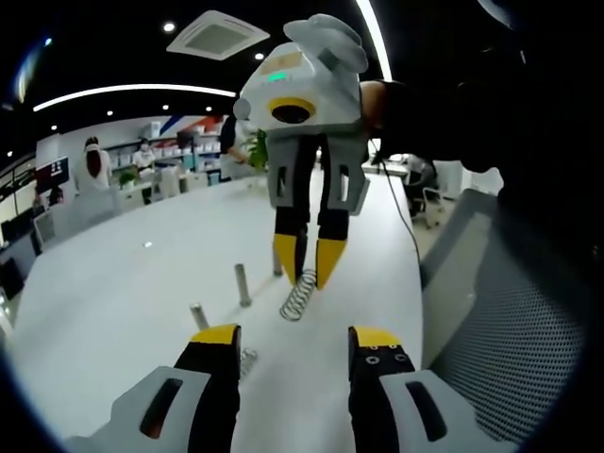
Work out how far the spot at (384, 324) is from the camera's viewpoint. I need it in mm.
204 millimetres.
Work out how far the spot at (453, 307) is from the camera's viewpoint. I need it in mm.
193 millimetres.
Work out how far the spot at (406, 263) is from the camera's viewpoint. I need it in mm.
325 millimetres.
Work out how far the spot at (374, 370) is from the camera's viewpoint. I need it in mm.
64 millimetres.
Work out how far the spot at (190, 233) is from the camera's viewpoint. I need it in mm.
473 millimetres.
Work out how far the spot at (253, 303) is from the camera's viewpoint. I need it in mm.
244 millimetres.
